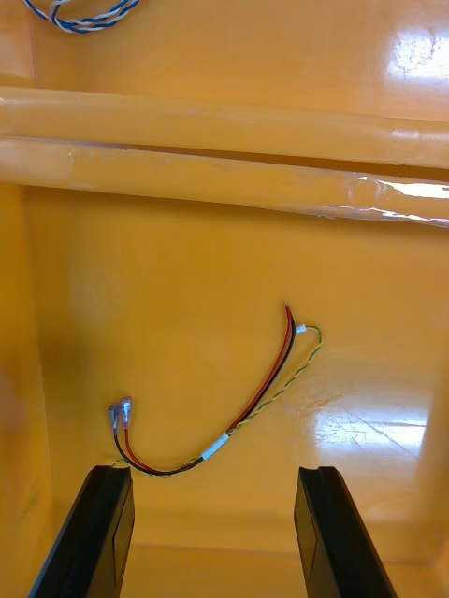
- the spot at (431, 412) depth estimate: 245mm
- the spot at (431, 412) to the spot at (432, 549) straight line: 135mm
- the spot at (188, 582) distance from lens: 272mm
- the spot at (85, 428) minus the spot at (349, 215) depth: 111mm
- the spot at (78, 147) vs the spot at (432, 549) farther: the spot at (432, 549)
